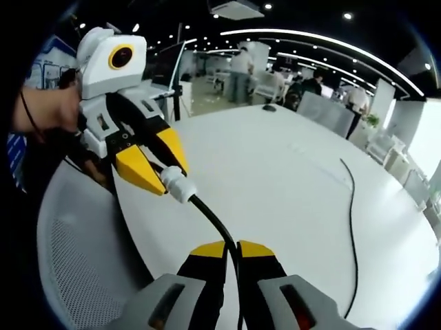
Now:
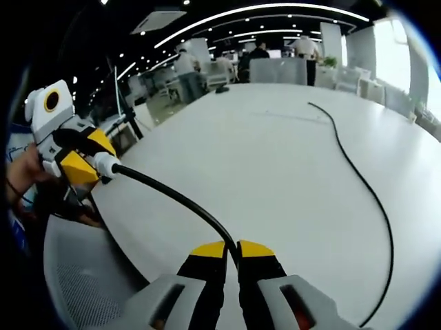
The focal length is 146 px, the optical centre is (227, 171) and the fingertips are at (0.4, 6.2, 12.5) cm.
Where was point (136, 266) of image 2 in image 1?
[141, 255]
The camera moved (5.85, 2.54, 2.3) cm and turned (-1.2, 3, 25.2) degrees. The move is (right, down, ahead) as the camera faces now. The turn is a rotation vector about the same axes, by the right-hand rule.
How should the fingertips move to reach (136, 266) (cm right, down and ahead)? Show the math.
In image 1: (141, 255)
Lens distortion: too large to triangulate
Depth ≈ 18.3 cm
Right of the camera ≈ -16.3 cm
Down from the camera ≈ 17.3 cm
Offset = (right, down, depth) - fingertips = (-16.3, 17.3, 18.3) - (0.4, 6.2, 12.5) = (-16.7, 11.1, 5.8) cm
Would closing now pinch that exact spot? no
